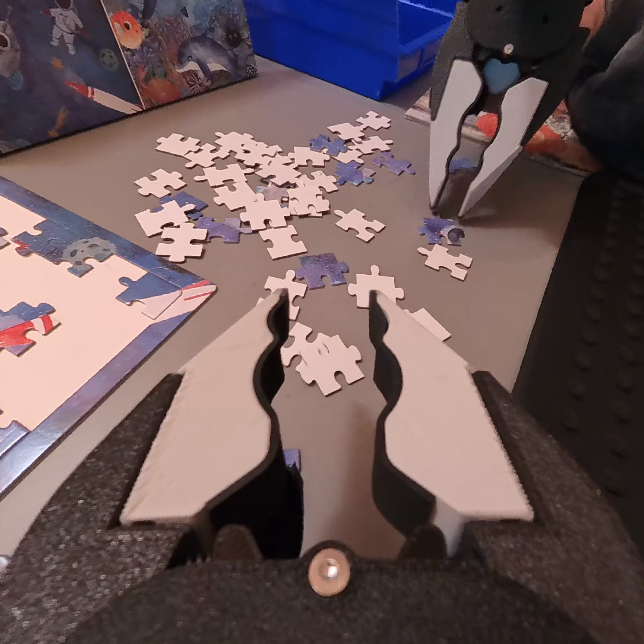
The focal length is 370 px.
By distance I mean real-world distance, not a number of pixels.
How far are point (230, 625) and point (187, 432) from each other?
38mm

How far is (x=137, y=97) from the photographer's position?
375 mm

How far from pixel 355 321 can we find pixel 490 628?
7.94 inches

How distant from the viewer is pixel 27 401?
0.195 m

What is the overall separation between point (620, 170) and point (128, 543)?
0.480m

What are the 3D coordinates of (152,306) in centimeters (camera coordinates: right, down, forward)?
(-10.5, -0.9, 23.8)

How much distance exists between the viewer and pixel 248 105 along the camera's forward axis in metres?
0.412

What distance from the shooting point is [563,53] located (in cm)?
24.6

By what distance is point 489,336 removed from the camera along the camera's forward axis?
0.243 m

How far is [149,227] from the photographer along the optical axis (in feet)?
0.920

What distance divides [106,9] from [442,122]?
0.302 m

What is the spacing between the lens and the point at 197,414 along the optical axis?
0.267ft

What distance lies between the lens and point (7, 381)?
7.91 inches

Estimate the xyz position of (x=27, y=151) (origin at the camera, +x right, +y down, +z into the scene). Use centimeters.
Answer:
(-24.8, -14.3, 32.8)

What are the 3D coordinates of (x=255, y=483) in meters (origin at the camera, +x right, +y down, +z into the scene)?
(-0.012, 0.029, 0.068)

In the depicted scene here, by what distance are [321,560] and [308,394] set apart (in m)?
0.155

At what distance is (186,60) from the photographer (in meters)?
0.394
